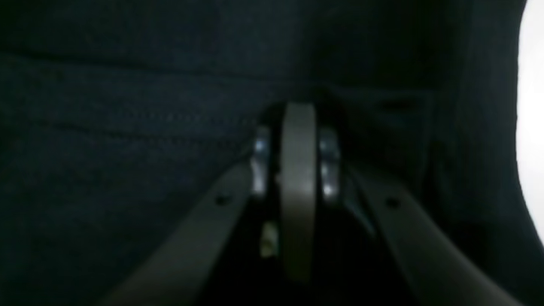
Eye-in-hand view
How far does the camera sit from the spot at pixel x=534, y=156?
0.109 m.
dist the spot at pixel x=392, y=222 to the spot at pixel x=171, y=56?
0.088 m.
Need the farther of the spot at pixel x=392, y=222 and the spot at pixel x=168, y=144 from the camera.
The spot at pixel x=168, y=144.
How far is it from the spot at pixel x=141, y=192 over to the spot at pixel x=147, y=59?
0.042 m.
